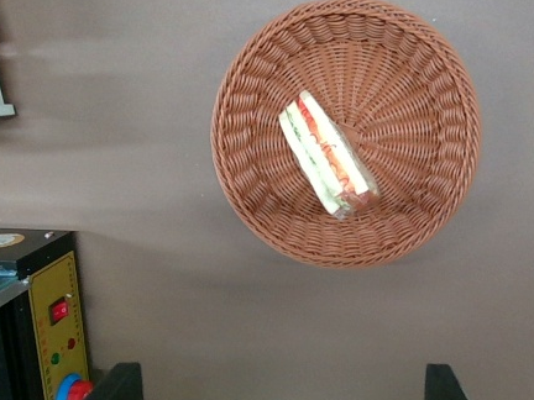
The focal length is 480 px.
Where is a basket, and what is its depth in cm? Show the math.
Pixel: (376, 66)
Edges: (211, 132), (478, 132)
Apparent size = 478 - 211 = 267 px
Actual size: about 29.1 cm
Distance = focal length * actual size / apparent size = 480 * 29.1 / 267 = 52.3 cm
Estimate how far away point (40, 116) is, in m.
0.586
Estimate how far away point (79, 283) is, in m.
0.640
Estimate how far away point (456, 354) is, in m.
0.644
